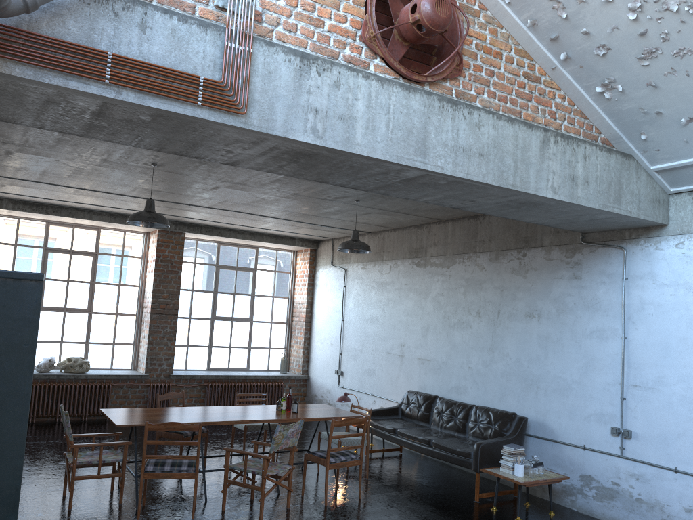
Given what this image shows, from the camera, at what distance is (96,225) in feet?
39.5

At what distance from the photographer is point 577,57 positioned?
18.4 ft

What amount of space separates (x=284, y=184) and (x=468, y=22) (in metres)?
3.65

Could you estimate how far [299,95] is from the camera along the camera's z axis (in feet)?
14.3

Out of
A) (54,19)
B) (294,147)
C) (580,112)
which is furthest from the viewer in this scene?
(580,112)

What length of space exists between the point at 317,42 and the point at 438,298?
6.11 meters

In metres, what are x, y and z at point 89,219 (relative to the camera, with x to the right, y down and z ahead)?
(-4.83, -0.77, 11.29)

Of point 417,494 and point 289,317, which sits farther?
point 289,317

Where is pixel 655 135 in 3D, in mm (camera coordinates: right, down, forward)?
(3115, -1259, 6052)

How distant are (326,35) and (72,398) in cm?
894

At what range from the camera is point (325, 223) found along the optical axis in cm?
1121

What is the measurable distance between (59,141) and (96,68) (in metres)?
3.33

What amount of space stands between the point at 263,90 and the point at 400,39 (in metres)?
1.57

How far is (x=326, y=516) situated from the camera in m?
6.56

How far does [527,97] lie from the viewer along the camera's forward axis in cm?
577

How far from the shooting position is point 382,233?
38.0 feet

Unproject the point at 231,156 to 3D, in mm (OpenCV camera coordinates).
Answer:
(-940, -846, 4918)

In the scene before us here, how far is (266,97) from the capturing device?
423cm

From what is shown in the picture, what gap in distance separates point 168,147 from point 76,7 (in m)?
1.34

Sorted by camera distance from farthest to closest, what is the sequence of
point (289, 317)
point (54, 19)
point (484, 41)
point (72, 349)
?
point (289, 317) > point (72, 349) > point (484, 41) > point (54, 19)

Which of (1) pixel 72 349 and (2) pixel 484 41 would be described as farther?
(1) pixel 72 349

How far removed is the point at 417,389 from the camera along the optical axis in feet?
33.5

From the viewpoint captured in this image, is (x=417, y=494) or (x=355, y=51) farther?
(x=417, y=494)
